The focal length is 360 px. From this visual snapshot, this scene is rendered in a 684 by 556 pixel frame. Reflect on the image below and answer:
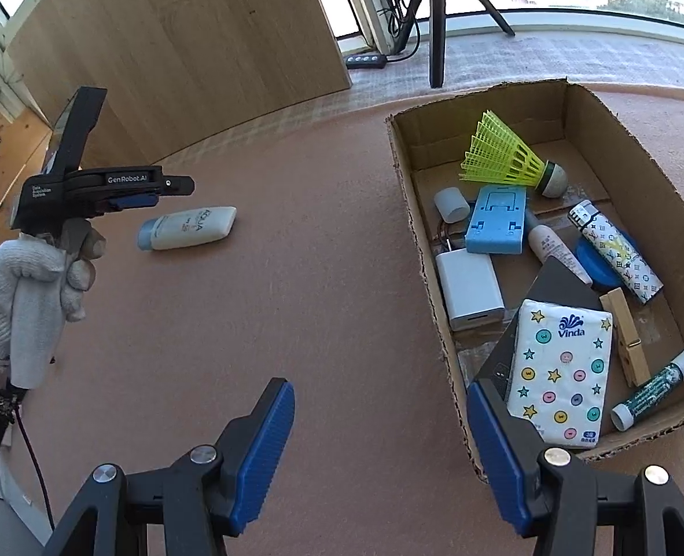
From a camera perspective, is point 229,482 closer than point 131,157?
Yes

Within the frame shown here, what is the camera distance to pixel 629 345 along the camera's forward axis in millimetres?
152

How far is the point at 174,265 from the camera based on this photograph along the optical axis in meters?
0.369

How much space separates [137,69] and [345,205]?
0.414 meters

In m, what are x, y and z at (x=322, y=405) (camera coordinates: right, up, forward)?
(-0.015, -0.085, 0.231)

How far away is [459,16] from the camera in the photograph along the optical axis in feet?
1.381

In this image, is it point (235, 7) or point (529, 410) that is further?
point (235, 7)

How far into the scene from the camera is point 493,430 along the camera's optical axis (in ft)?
0.262

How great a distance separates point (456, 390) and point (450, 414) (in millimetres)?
63

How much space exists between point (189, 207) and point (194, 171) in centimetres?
8.0

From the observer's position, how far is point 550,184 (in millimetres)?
216

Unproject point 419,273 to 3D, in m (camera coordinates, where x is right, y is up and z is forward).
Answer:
(0.056, 0.004, 0.253)

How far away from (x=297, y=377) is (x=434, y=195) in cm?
16.8

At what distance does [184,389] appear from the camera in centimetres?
28.1

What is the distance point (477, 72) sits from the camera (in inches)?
14.28

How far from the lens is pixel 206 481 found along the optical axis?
0.219 feet

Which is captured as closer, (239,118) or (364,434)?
(364,434)
